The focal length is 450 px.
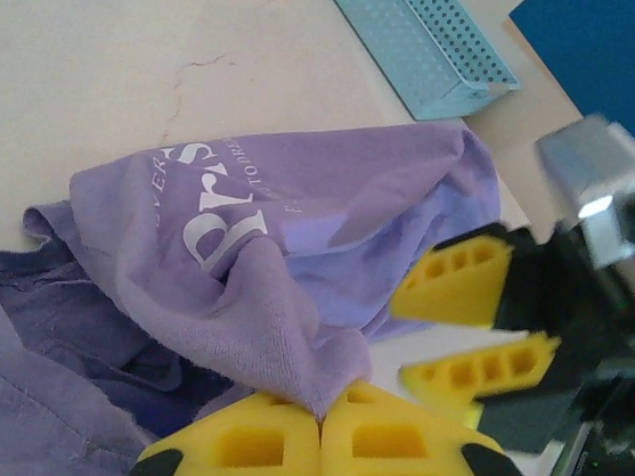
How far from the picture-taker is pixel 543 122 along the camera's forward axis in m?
0.67

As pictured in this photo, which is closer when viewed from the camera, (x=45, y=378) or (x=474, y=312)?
(x=45, y=378)

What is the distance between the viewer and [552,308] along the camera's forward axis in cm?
21.4

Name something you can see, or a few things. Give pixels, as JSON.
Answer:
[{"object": "t-shirt", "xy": [235, 256]}]

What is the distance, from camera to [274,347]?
8.7cm

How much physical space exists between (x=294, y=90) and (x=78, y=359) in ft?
1.11

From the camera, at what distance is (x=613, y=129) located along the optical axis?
15.4cm

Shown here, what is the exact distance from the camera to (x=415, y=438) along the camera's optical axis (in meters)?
0.07

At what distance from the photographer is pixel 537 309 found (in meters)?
0.23

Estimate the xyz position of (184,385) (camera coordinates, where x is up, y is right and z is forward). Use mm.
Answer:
(-79, -72, 240)

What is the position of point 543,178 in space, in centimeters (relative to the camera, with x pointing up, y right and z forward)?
(9.3, 34.8, 68.9)

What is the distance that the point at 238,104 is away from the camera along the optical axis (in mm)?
404

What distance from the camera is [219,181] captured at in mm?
277

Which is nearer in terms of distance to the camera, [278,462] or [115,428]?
[278,462]

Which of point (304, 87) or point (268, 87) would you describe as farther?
point (304, 87)

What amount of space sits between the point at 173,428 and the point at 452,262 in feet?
0.54

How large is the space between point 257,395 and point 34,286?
200 millimetres

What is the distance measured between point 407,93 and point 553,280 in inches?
17.03
